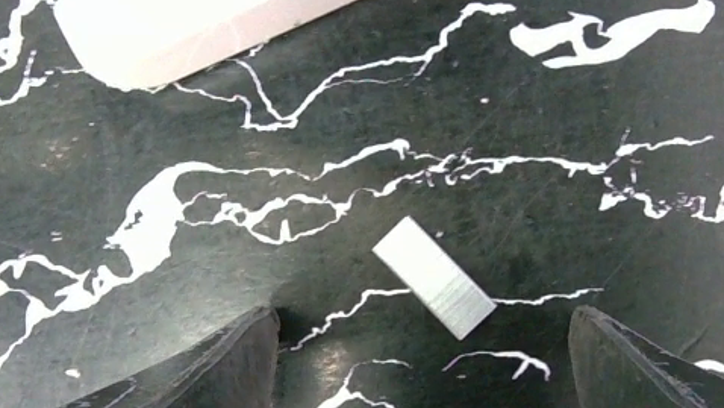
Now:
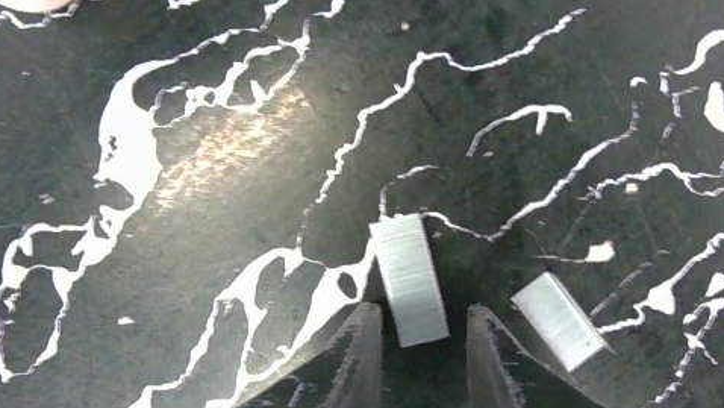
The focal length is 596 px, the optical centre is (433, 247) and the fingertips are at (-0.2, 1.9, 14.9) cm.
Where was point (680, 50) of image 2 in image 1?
[671, 362]
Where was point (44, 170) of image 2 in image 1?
[67, 212]
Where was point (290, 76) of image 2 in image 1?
[318, 231]
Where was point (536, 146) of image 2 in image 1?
[507, 388]
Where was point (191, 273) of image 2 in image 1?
[150, 360]
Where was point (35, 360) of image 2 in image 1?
out of view
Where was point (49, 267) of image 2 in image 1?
[29, 296]
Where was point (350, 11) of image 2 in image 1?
[397, 199]
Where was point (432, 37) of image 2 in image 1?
[458, 253]
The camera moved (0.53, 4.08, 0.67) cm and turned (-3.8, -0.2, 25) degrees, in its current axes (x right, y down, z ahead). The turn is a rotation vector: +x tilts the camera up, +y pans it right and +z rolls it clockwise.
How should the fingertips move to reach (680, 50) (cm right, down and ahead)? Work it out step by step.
Match in image 1: (671, 362)
Lens distortion: small
Corrected for the turn = (671, 362) rotated by (3.8, 0.2, -25) degrees = (690, 212)
Parallax in y = 212 - 50 = 162 px
Pixels from centre = 212 - 247 = -35 px
Depth = (focal length * move down - pixels from centre * move ahead) / parallax = (596 * 4.08 - (-35) * 0.67) / 162 = (2431.68 - (-23.45)) / 162 = 2455.13 / 162 = 15.2 cm
Right of the camera = (x - centre x) * depth / focal length = (680 - 433) * 15.2 / 596 = 6.3 cm
Down from the camera = (y - centre y) * depth / focal length = (50 - 247) * 15.2 / 596 = -5.0 cm
From the fingertips = (right, down, depth) - fingertips = (6.3, -5.0, 15.2) - (-0.2, 1.9, 14.9) = (6.5, -6.9, 0.3) cm
Would closing now pinch that exact spot? no
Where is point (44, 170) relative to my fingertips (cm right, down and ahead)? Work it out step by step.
Match in image 1: (67, 212)
Lens distortion: small
Corrected for the turn = (67, 212) rotated by (3.8, 0.2, -25) degrees = (82, 331)
Parallax in y = 331 - 170 = 161 px
Pixels from centre = 331 - 247 = 84 px
Depth = (focal length * move down - pixels from centre * move ahead) / parallax = (596 * 4.08 - 84 * 0.67) / 161 = (2431.68 - 56.28) / 161 = 2375.4 / 161 = 14.8 cm
Right of the camera = (x - centre x) * depth / focal length = (44 - 433) * 14.8 / 596 = -9.7 cm
Down from the camera = (y - centre y) * depth / focal length = (170 - 247) * 14.8 / 596 = -1.9 cm
From the fingertips = (right, down, depth) - fingertips = (-9.7, -1.9, 14.8) - (-0.2, 1.9, 14.9) = (-9.5, -3.8, -0.1) cm
Would closing now pinch that exact spot? no
